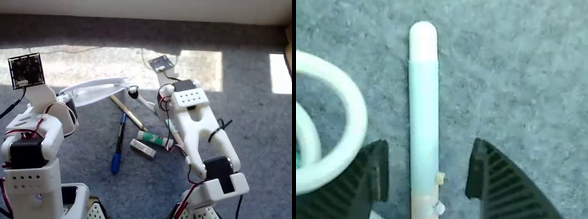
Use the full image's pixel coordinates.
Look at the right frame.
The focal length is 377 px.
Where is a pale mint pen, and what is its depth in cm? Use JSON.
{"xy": [423, 89], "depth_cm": 15.6}
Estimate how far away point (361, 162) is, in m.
0.114
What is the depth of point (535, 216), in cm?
9.2
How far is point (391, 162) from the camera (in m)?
0.171
